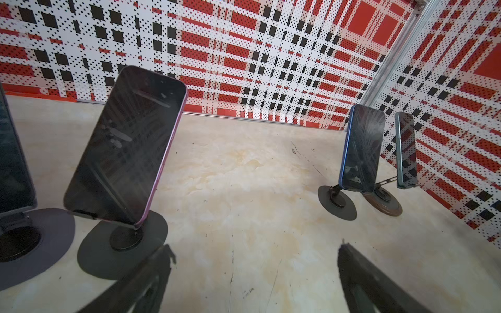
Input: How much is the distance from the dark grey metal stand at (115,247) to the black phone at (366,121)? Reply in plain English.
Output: My estimate is 16.3 inches.
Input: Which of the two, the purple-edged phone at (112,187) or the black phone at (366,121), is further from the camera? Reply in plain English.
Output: My answer is the black phone.
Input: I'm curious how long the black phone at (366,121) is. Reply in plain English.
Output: around 5.8 inches
